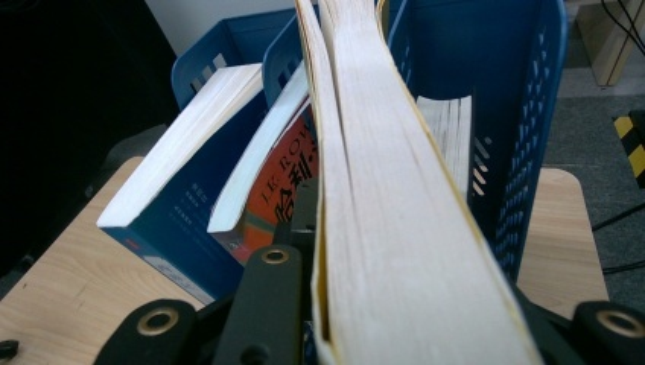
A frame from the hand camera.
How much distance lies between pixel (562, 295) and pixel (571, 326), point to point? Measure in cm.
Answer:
33.2 cm
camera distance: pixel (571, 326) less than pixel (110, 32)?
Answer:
yes
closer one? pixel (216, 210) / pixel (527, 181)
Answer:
pixel (216, 210)
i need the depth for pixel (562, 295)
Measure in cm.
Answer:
32.3 cm
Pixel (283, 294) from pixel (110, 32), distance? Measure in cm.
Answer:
167.0 cm
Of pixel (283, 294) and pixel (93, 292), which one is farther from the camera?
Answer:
pixel (93, 292)
